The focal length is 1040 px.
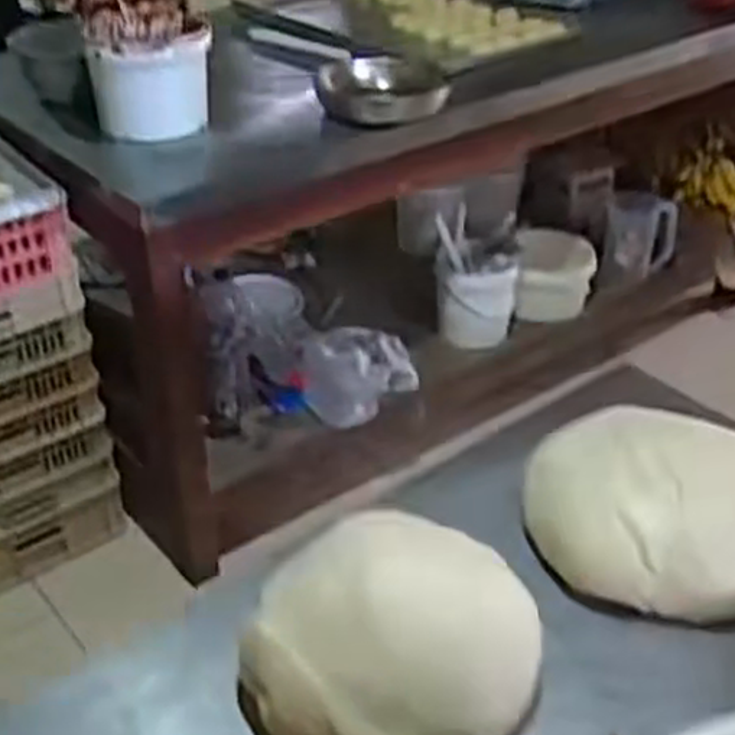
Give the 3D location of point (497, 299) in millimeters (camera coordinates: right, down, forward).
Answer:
(325, -168, 2628)

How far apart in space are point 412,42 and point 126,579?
1439 millimetres

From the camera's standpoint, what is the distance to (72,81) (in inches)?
83.07

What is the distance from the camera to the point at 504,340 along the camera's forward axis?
2715 mm

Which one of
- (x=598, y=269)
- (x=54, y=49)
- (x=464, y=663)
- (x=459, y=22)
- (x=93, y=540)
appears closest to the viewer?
(x=464, y=663)

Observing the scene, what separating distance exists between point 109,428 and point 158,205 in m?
0.564

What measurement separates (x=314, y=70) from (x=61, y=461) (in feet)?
3.246

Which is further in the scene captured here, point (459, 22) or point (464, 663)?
point (459, 22)

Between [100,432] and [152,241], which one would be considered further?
[100,432]

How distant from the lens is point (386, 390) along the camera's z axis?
2.255 meters

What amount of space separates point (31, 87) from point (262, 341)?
0.834 meters

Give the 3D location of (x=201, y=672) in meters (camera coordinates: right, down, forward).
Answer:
(-0.144, 0.265, 0.885)

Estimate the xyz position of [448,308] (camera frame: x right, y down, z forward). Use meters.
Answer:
(0.196, -0.142, 2.550)

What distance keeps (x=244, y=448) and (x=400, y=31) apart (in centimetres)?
111.6

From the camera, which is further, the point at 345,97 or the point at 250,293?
the point at 250,293

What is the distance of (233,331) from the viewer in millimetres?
2305

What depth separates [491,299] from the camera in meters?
2.610

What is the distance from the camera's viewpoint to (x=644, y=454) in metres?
0.953

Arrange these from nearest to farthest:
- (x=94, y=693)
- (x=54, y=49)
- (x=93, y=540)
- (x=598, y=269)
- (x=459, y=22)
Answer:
(x=94, y=693)
(x=54, y=49)
(x=93, y=540)
(x=459, y=22)
(x=598, y=269)

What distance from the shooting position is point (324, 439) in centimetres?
239.3

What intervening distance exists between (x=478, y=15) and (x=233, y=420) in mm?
1200

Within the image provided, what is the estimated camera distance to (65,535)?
2.292 metres

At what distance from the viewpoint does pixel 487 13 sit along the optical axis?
264.8 centimetres
